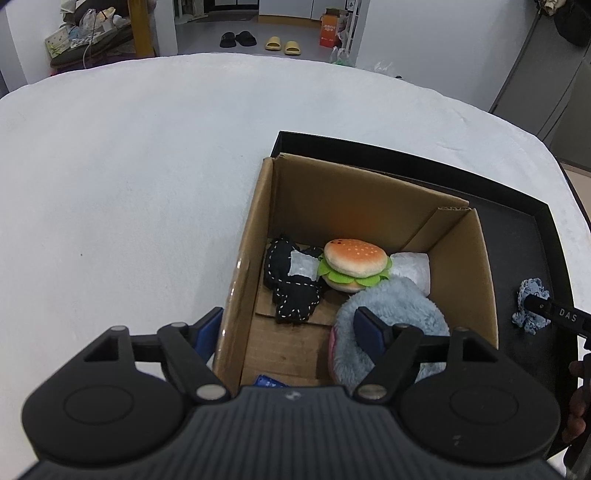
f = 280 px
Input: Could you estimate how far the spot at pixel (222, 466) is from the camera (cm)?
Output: Approximately 3.5 centimeters.
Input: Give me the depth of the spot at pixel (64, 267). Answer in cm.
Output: Approximately 21.2 centimeters.
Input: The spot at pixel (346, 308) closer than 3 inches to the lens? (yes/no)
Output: No.
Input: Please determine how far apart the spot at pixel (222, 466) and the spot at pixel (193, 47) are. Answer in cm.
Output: Approximately 215.8 centimeters.
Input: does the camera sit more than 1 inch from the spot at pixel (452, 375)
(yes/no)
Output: Yes.
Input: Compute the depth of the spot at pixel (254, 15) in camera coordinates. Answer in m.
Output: Approximately 1.945 meters.
